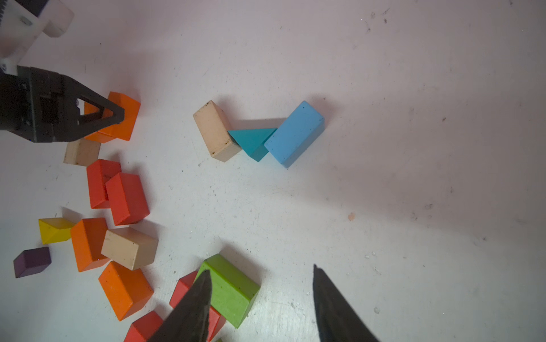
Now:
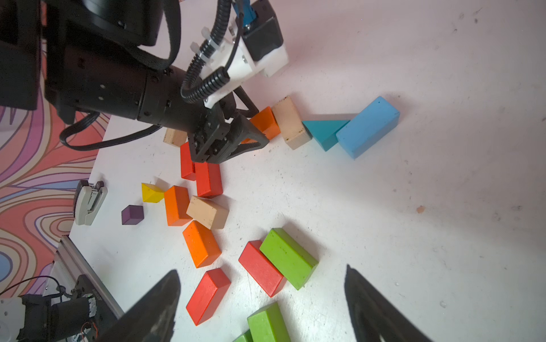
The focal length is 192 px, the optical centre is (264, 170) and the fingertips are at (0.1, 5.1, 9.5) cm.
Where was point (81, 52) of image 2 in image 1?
out of view
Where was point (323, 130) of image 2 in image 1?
[250, 141]
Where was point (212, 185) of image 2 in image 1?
[133, 212]
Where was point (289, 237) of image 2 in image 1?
[227, 263]
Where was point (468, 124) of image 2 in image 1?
[386, 126]
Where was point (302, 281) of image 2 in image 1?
[241, 317]
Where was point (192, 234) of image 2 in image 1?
[110, 279]
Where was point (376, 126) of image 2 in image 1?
[303, 134]
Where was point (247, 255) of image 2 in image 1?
[179, 295]
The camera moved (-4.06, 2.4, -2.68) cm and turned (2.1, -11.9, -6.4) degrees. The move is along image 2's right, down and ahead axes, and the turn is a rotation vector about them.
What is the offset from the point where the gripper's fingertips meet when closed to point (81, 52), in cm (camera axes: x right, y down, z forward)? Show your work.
In image 1: out of view, so can't triangulate
Depth ≈ 13.5 cm
Right of the camera ≈ -12.9 cm
Down from the camera ≈ -7.8 cm
From the fingertips = (right, down, depth) - fingertips = (-12.9, -7.8, 13.5) - (0.1, 5.1, 9.5) = (-13.0, -12.9, 4.0) cm
Between the fingers? no
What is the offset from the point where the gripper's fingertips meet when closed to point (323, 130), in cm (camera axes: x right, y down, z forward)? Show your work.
In image 1: (250, 141)
Lens distortion: small
Corrected for the turn = (250, 141) rotated by (-2.1, 11.9, 6.4) degrees = (293, 149)
Shift in x = 293 - 323 = -30 px
Pixels from centre = 293 - 264 = 29 px
Depth = (focal length * move right - pixels from centre * move ahead) / shift = (192 * (-4.06) - 29 * (-2.68)) / (-30) = (-779.52 - (-77.72)) / (-30) = -701.8 / (-30) = 23.4 cm
Right of the camera ≈ 7.2 cm
Down from the camera ≈ -4.5 cm
From the fingertips = (right, down, depth) - fingertips = (7.2, -4.5, 23.4) - (0.1, 5.1, 9.5) = (7.1, -9.6, 13.9) cm
Between the fingers? no
